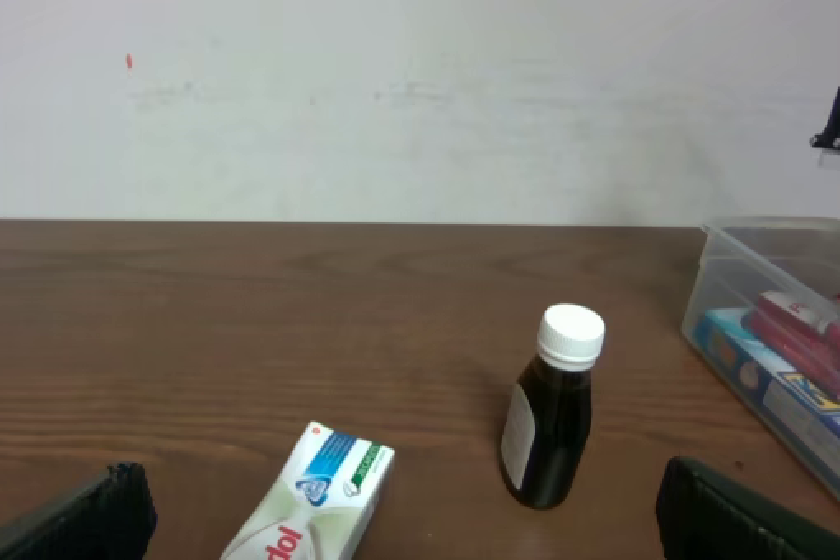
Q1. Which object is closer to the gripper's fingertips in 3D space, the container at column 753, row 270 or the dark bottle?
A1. the dark bottle

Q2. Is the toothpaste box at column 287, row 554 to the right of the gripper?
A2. no

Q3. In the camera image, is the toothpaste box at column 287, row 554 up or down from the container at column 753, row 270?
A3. down

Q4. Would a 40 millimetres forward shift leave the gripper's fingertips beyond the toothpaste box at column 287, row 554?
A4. no

